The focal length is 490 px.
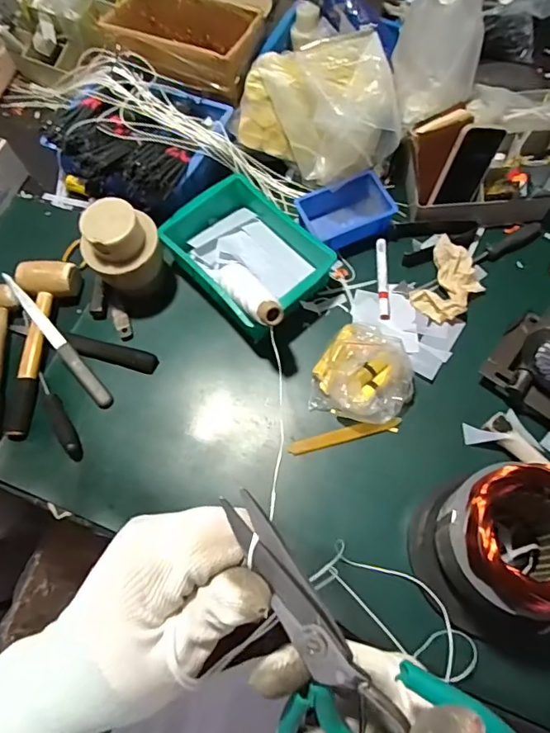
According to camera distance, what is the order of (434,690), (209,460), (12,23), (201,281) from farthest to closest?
(12,23) → (201,281) → (209,460) → (434,690)

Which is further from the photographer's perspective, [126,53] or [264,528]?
[126,53]

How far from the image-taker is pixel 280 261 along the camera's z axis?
0.773 metres

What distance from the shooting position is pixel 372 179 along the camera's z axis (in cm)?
82.2

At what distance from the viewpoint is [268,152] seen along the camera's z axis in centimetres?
84.0

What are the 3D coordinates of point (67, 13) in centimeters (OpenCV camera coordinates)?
(-39.2, -66.7, 92.1)

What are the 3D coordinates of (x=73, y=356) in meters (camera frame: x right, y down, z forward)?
(-0.314, -0.016, 0.757)

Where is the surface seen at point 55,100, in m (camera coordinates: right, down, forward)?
(-0.458, -0.556, 1.017)

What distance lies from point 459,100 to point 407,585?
70.5 centimetres

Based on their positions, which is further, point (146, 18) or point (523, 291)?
point (146, 18)

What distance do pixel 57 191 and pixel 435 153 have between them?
2.237 feet

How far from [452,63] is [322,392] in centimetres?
51.0

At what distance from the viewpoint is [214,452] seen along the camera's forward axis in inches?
27.96

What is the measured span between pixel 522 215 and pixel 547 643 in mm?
632

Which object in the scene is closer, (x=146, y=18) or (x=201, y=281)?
(x=201, y=281)

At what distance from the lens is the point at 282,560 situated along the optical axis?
0.670 feet

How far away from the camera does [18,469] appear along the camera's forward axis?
0.710m

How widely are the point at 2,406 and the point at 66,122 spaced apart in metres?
0.505

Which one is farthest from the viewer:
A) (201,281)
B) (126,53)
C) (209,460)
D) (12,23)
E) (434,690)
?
(12,23)

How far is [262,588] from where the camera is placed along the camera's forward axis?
0.645 ft

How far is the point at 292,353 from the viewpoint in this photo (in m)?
0.763

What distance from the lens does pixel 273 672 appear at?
0.657 ft

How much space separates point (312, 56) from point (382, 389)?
0.514 meters
